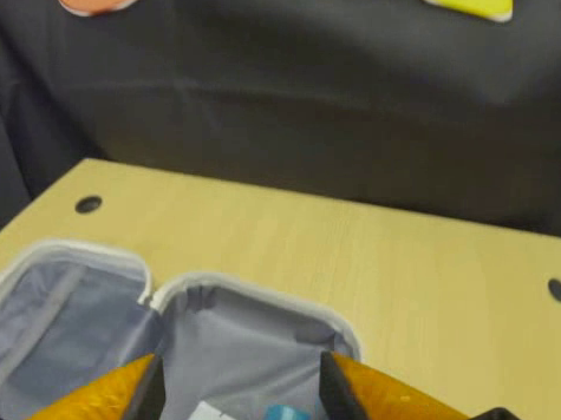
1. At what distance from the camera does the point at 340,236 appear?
54.0 cm.
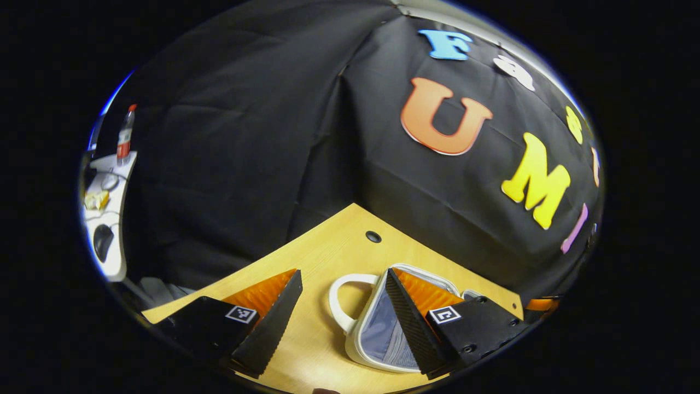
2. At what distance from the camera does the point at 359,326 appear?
17.0 cm.
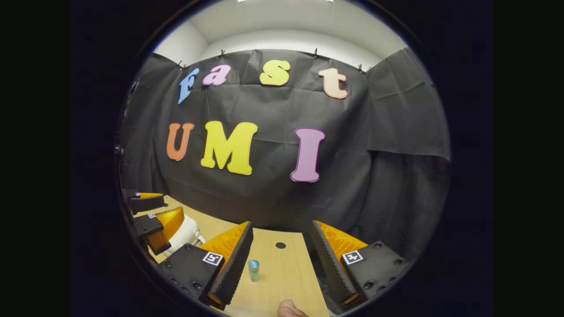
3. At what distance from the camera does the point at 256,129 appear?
75.1 cm.
